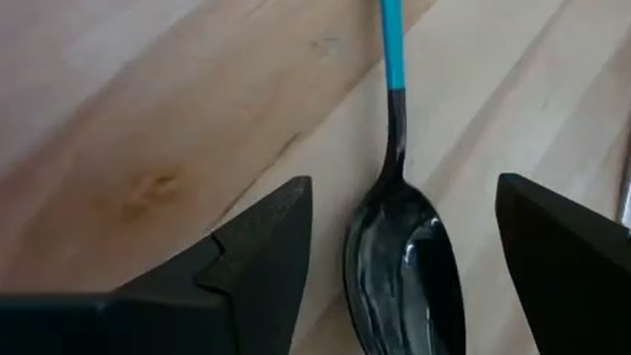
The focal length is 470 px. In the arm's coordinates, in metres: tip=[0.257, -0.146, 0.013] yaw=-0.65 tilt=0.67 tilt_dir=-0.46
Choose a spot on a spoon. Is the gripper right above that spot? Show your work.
Spoon: pixel (404, 292)
Going straight down, the gripper lands at: (346, 165)
Gap right in the image ≈ 0.006 m
Gap up in the image ≈ -0.033 m
Image right, in the arm's axes = (cos(yaw), sin(yaw)) = (cos(-0.65), sin(-0.65)) = (0.796, -0.605)
Image up, in the arm's axes = (-sin(yaw), cos(yaw)) = (0.605, 0.796)
Move = gap right × image right + gap up × image up = 0.006 × (0.796, -0.605) + (-0.033) × (0.605, 0.796) = (-0.015, -0.030) m
New position = tip + move = (0.257, -0.146) + (-0.015, -0.030) = (0.242, -0.176) m
Length of the move = √((-0.015)² + (-0.030)²) = 0.034 m
Lined up (within 0.02 m)? 0.034 ≥ 0.02, so no
